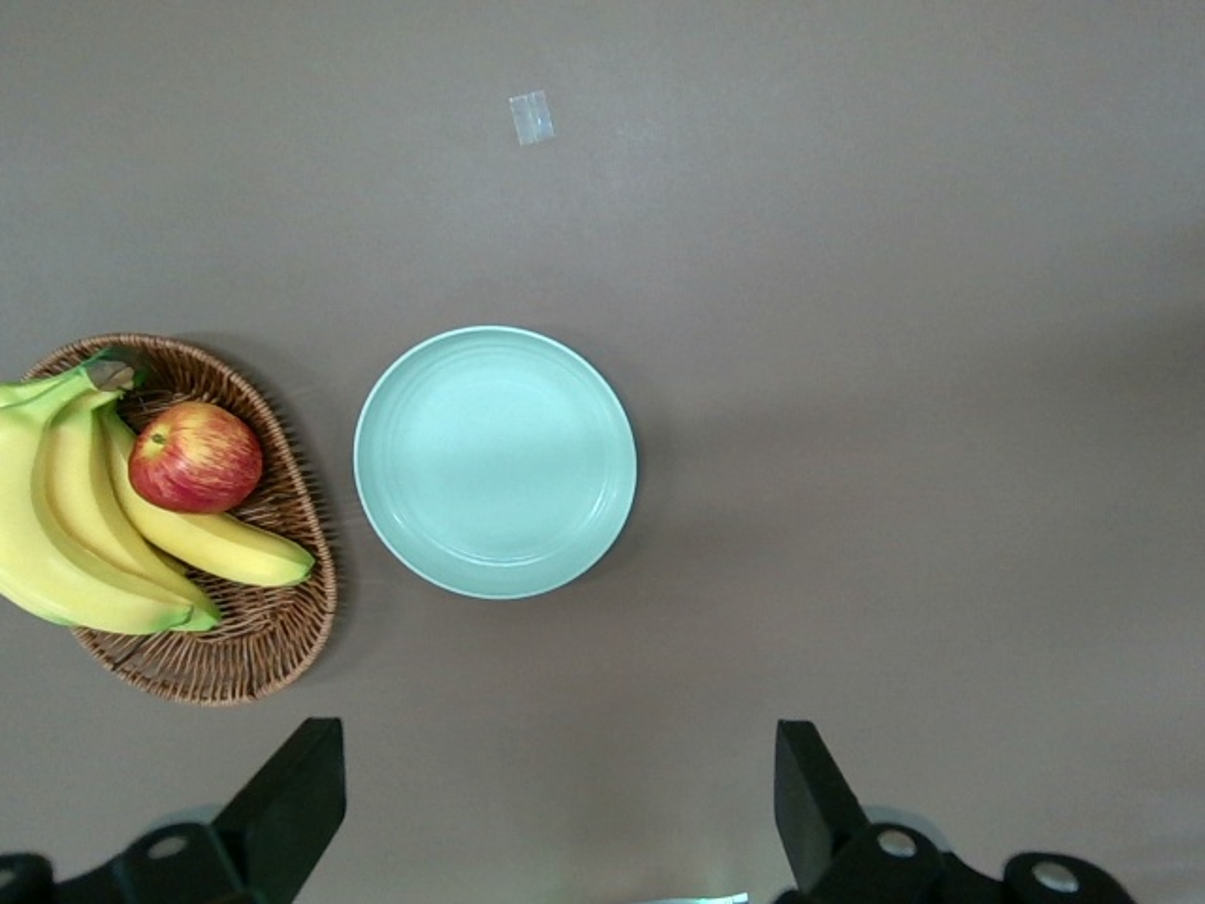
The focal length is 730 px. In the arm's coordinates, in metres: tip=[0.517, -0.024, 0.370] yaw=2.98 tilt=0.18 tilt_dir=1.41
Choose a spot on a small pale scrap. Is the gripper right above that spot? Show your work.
Small pale scrap: pixel (530, 108)
Spot straight below the gripper: (593, 410)
Gap right in the image ≈ -0.038 m
Gap up in the image ≈ 0.202 m
Image right, in the arm's axes = (cos(yaw), sin(yaw)) = (cos(2.98), sin(2.98)) = (-0.987, 0.161)
Image up, in the arm's axes = (-sin(yaw), cos(yaw)) = (-0.161, -0.987)
Move = gap right × image right + gap up × image up = -0.038 × (-0.987, 0.161) + 0.202 × (-0.161, -0.987) = (0.005, -0.205) m
Goal = tip + move = (0.517, -0.024) + (0.005, -0.205) = (0.522, -0.229) m
Length of the move = √(0.005² + (-0.205)²) = 0.205 m
Lined up (within 0.02 m)? 0.205 ≥ 0.02, so no
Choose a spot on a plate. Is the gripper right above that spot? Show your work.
Plate: pixel (496, 447)
Spot straight below the gripper: (593, 410)
Gap right in the image ≈ -0.071 m
Gap up in the image ≈ -0.026 m
Image right, in the arm's axes = (cos(yaw), sin(yaw)) = (cos(2.98), sin(2.98)) = (-0.987, 0.161)
Image up, in the arm's axes = (-sin(yaw), cos(yaw)) = (-0.161, -0.987)
Move = gap right × image right + gap up × image up = -0.071 × (-0.987, 0.161) + (-0.026) × (-0.161, -0.987) = (0.074, 0.014) m
Goal = tip + move = (0.517, -0.024) + (0.074, 0.014) = (0.591, -0.010) m
Length of the move = √(0.074² + 0.014²) = 0.075 m
Lined up (within 0.02 m)? 0.075 ≥ 0.02, so no
